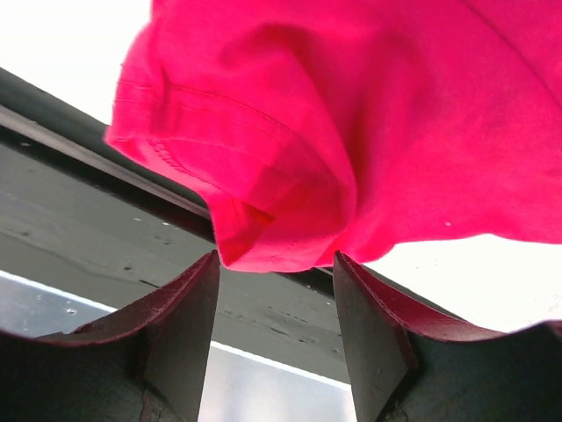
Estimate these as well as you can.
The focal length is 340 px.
Say which is nearer to the lens: the surface at [373, 350] or the surface at [314, 356].

The surface at [373, 350].

Tell me the distance between the camera and the surface at [414, 157]. No need to be exact.

Approximately 141 millimeters.

Looking at this photo, what's the depth of the surface at [319, 107]? No need to be exact.

Approximately 125 millimeters.

Seen from the camera, which is farther off, the surface at [226, 31] or the surface at [228, 307]?

The surface at [228, 307].

